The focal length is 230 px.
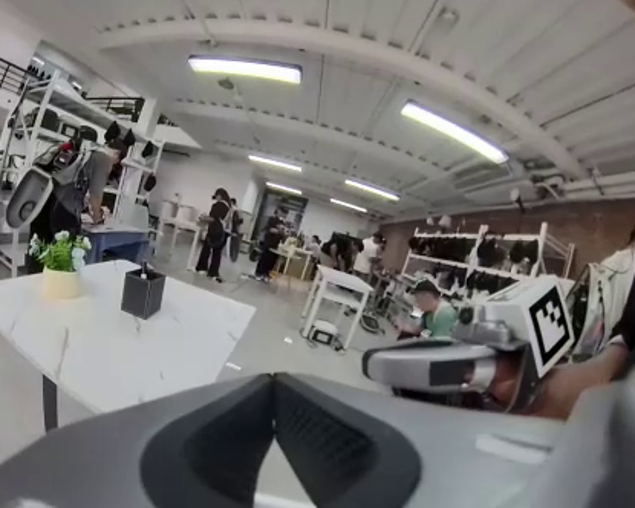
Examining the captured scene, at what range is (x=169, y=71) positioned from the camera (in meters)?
2.333

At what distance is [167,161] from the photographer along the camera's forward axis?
4437 millimetres

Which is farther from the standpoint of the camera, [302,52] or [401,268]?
[401,268]

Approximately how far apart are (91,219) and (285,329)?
8.358 feet

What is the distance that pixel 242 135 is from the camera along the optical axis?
14.159 feet

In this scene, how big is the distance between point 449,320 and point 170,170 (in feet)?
18.676

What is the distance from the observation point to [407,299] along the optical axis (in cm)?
442.0

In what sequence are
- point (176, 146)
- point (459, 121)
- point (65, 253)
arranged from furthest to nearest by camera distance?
point (176, 146) > point (459, 121) > point (65, 253)

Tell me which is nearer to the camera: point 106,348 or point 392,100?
point 106,348

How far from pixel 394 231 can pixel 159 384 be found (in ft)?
17.868

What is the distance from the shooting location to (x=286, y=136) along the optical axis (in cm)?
409.1

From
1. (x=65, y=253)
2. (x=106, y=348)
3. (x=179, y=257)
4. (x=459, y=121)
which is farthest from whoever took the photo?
(x=179, y=257)

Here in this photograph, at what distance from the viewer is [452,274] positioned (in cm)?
331.1

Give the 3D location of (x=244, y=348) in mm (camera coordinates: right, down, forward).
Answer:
(-631, 849, 1886)

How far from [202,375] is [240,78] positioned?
3.436 metres

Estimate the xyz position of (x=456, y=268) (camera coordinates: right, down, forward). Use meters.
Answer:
(2.068, 0.198, 3.309)

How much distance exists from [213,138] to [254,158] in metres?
1.101

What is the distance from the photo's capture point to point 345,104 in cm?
279.6

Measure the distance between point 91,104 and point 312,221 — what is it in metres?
4.296

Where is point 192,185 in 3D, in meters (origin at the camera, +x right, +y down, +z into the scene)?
(-2.705, -1.556, 4.485)

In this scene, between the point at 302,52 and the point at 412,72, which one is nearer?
the point at 412,72

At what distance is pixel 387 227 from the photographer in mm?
5308

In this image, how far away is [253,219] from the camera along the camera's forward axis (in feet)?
15.226
